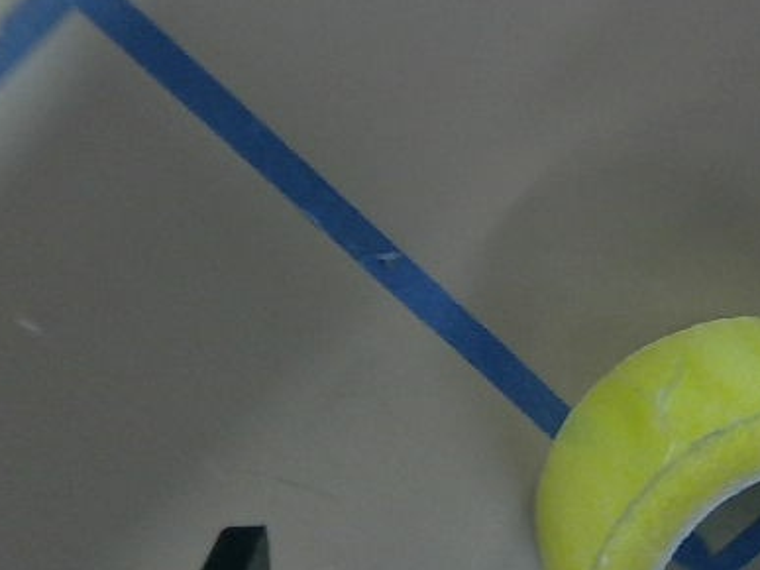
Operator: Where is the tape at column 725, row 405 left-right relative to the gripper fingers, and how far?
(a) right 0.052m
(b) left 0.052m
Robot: (a) right 0.052m
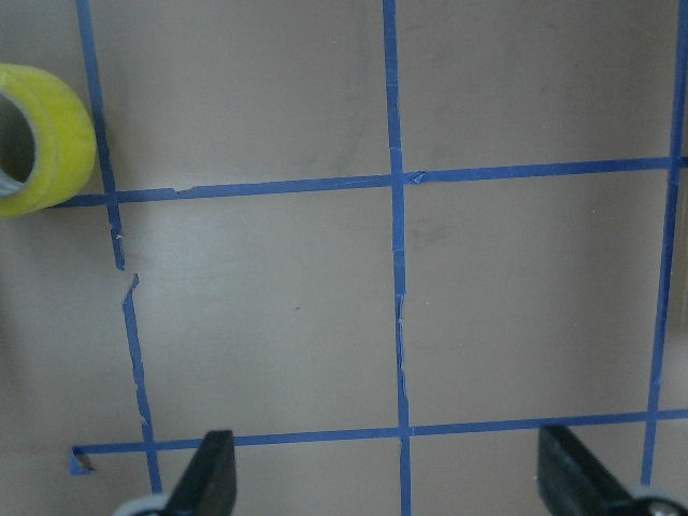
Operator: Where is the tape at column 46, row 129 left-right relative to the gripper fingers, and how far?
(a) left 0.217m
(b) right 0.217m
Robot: (a) left 0.217m
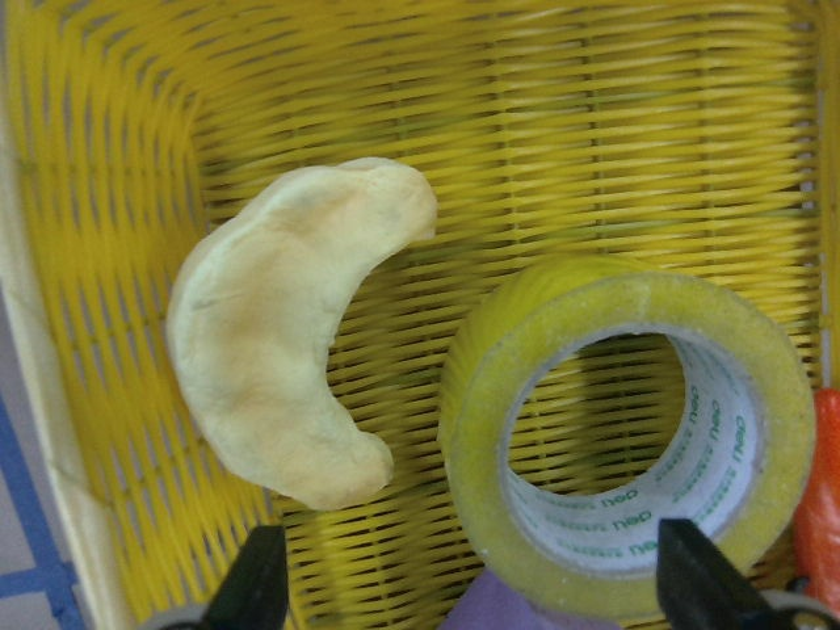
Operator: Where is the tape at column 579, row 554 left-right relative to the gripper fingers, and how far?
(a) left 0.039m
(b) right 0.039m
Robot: (b) right 0.039m
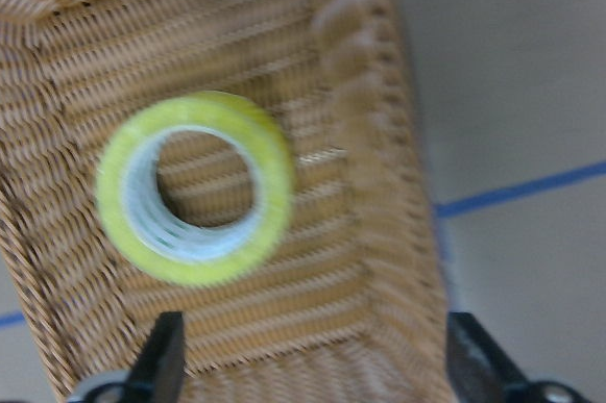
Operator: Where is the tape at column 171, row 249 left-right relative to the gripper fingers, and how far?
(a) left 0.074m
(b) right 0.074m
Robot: (a) left 0.074m
